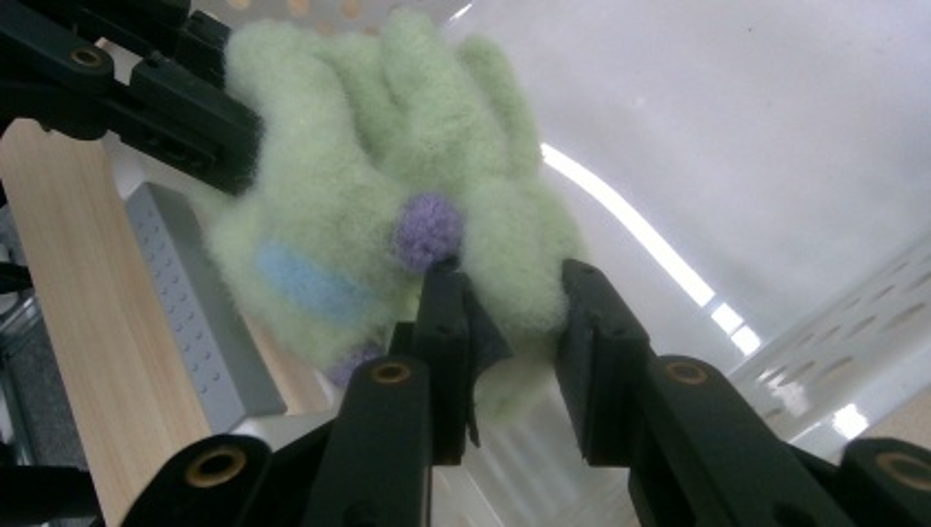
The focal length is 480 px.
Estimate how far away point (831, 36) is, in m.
0.167
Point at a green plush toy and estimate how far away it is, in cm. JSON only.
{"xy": [321, 251], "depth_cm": 9.2}
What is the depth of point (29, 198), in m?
0.287
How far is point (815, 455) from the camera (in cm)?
6.2
